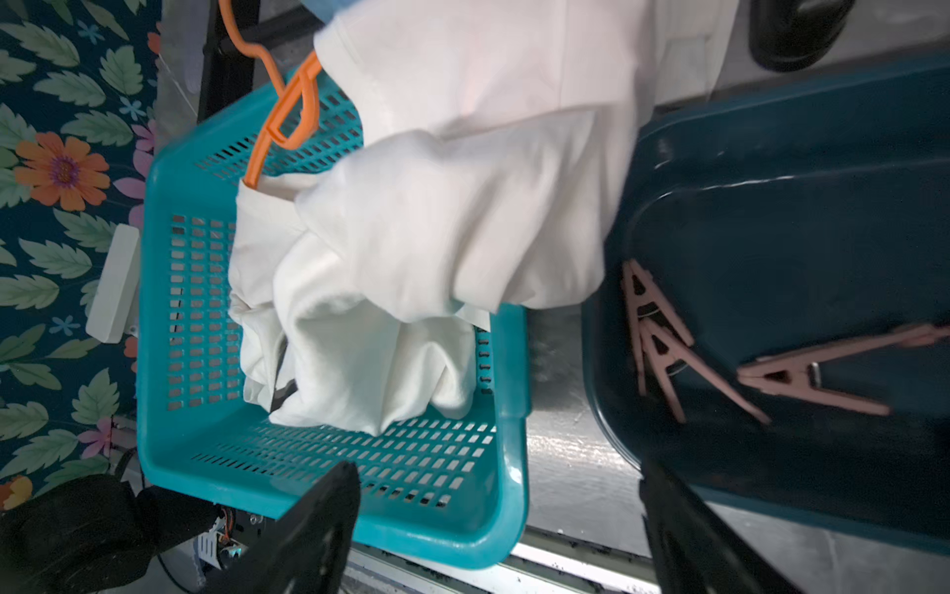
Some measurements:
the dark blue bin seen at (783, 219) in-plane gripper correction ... 6.2 in to the right and 1.5 in up
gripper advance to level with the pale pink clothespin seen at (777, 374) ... 3.1 in
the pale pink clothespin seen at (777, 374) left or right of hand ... Right
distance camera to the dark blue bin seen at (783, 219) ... 7.2 in
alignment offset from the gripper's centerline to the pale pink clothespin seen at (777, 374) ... 6.0 in to the right and 1.2 in down
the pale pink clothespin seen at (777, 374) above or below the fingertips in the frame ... Above
